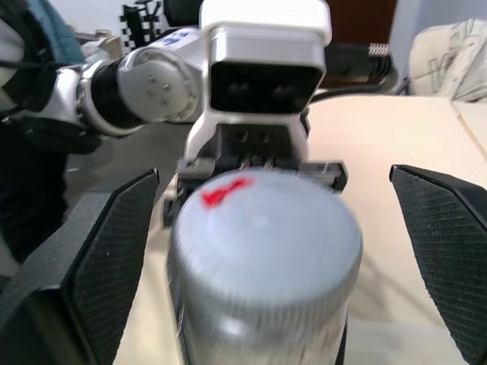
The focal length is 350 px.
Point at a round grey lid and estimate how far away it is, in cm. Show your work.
Location: (265, 240)
Opposite edges: (172, 239), (361, 239)
Apparent span = 361 - 172 = 189 px
Real span: about 4.3 cm
Depth = focal length * real span / apparent span = 350 * 4.3 / 189 = 8.0 cm
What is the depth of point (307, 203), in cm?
8.5
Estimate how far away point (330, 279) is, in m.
0.069
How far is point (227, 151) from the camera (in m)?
0.159
